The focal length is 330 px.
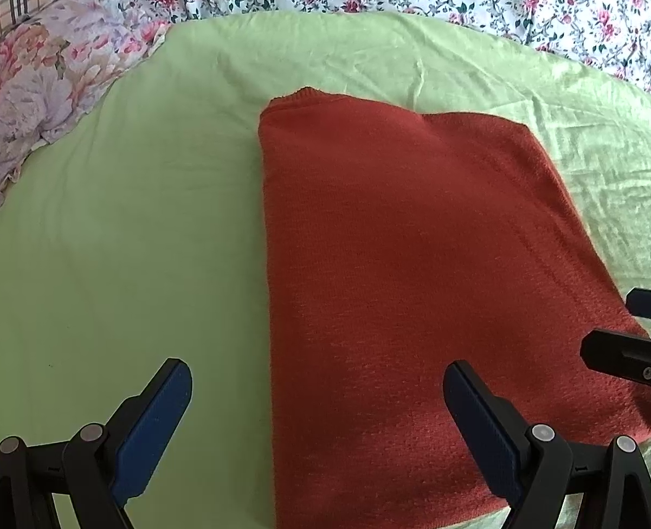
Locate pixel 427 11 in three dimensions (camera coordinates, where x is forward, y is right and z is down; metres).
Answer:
(0.356, 0.145, -0.355)

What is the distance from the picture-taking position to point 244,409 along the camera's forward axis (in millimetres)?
174

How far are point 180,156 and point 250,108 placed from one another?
0.089 metres

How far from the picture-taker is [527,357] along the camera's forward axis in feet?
0.504

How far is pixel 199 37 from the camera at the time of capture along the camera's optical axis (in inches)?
15.26

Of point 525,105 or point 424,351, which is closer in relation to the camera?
point 424,351

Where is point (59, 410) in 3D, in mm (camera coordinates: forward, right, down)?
(164, -187, 103)

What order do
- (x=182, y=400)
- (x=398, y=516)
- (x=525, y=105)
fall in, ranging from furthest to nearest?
(x=525, y=105), (x=398, y=516), (x=182, y=400)

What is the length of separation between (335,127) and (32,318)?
302mm

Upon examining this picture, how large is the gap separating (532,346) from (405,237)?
0.097m

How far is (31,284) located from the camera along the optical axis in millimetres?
219

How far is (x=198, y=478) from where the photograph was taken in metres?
0.150

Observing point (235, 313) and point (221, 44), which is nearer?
point (235, 313)

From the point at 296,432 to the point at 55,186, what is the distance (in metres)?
0.373

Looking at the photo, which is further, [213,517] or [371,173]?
[371,173]

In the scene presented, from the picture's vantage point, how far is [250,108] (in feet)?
1.051

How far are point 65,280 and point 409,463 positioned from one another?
11.24 inches

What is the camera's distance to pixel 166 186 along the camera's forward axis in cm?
27.1

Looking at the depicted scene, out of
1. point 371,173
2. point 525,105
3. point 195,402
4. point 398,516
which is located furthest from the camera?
point 525,105

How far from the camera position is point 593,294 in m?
0.167

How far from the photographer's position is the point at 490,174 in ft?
0.731

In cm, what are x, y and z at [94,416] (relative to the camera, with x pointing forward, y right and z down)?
(16.6, -15.2, 10.0)

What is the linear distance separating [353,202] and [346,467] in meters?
0.148
